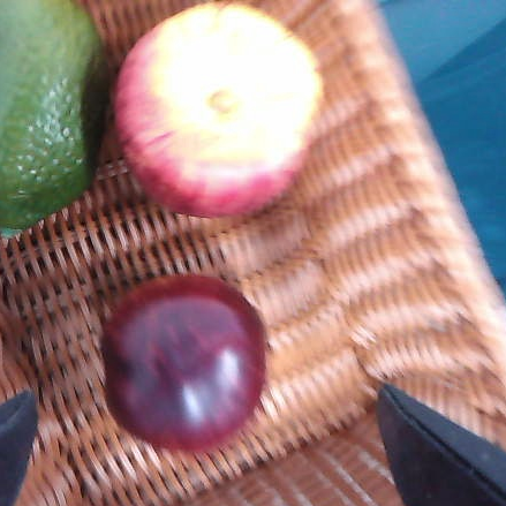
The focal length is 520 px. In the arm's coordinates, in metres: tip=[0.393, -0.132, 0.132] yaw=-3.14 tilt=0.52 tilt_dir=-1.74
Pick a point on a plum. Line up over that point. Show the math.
Plum: at (183, 361)
Spot straight below the gripper: (201, 393)
Error right in the picture ≈ -0.006 m
Error up in the picture ≈ 0.009 m
Picture right, in the arm's axes = (cos(yaw), sin(yaw)) = (cos(-3.14), sin(-3.14)) = (-1.000, -0.002)
Picture up, in the arm's axes = (-sin(yaw), cos(yaw)) = (0.002, -1.000)
Move = error right · picture right + error up · picture up = -0.006 · (-1.000, -0.002) + 0.009 · (0.002, -1.000) = (0.006, -0.009) m
Goal = tip + move = (0.393, -0.132) + (0.006, -0.009) = (0.399, -0.141) m
Length of the move = √(0.006² + (-0.009)²) = 0.011 m
Lined up before moving (within 0.02 m)? 0.011 < 0.02, so yes
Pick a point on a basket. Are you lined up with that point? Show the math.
Basket: at (316, 347)
Spot straight below the gripper: (201, 393)
Error right in the picture ≈ 0.055 m
Error up in the picture ≈ 0.015 m
Picture right, in the arm's axes = (cos(yaw), sin(yaw)) = (cos(-3.14), sin(-3.14)) = (-1.000, -0.002)
Picture up, in the arm's axes = (-sin(yaw), cos(yaw)) = (0.002, -1.000)
Move = error right · picture right + error up · picture up = 0.055 · (-1.000, -0.002) + 0.015 · (0.002, -1.000) = (-0.055, -0.015) m
Goal = tip + move = (0.393, -0.132) + (-0.055, -0.015) = (0.338, -0.147) m
Length of the move = √((-0.055)² + (-0.015)²) = 0.057 m
Lined up (within 0.02 m)? 0.057 ≥ 0.02, so no
